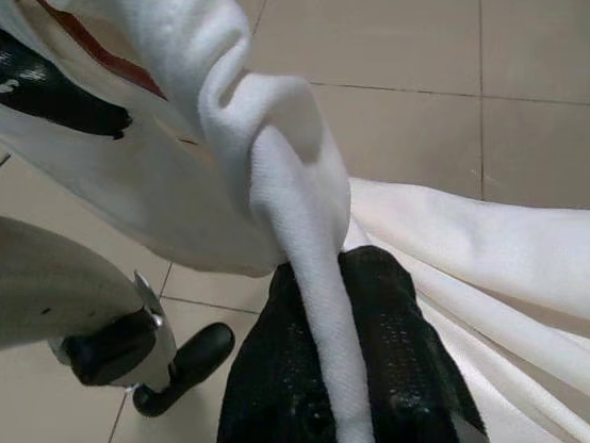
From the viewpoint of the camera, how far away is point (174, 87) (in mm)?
74

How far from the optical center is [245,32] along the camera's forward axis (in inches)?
2.97

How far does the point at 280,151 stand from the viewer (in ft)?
0.23

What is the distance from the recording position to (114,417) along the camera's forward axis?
0.70m

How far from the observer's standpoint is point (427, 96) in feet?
3.03

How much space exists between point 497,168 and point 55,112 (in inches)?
33.41

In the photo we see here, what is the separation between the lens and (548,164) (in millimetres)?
841

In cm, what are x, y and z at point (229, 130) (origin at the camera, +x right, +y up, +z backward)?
(-1.0, 1.4, -6.8)

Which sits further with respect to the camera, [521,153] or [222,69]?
[521,153]

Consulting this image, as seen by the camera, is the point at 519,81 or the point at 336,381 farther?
the point at 519,81

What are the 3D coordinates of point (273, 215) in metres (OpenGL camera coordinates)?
(-0.003, 0.001, -0.068)

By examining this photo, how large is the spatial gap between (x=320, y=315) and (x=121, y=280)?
37.4cm

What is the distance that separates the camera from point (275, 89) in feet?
0.23

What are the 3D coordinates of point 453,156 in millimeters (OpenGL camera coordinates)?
(317, 131, -862)

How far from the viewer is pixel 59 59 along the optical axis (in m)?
0.13

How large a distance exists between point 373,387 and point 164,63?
6.1 cm

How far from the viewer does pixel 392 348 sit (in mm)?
61

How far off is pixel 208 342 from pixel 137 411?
0.16 meters

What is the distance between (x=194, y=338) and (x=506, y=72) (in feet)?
2.77

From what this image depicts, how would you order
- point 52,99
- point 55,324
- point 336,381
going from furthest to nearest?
1. point 55,324
2. point 52,99
3. point 336,381

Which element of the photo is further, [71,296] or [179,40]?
[71,296]

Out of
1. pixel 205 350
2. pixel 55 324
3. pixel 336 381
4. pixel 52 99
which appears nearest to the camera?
pixel 336 381

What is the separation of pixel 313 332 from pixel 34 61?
13.6 cm
